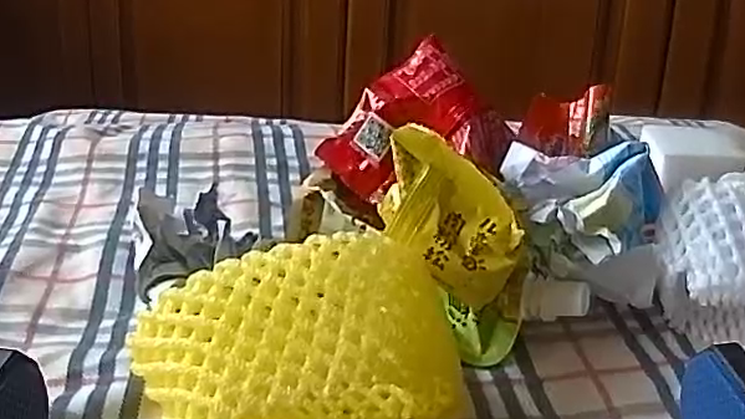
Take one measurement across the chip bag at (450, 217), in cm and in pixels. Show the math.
True size ≈ 6.6 cm
Endpoints: (395, 165), (510, 274)
Apparent size = √((510 - 395)² + (274 - 165)²) = 158 px
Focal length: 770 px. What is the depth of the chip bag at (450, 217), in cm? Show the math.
Depth = focal length × true size / apparent size = 770 × 6.6 / 158 = 32.2 cm
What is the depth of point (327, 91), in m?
1.204
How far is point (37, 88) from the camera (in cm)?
136.7
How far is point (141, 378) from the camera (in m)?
0.306
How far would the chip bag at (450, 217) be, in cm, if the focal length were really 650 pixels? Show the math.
Depth = focal length × true size / apparent size = 650 × 6.6 / 158 = 27.2 cm
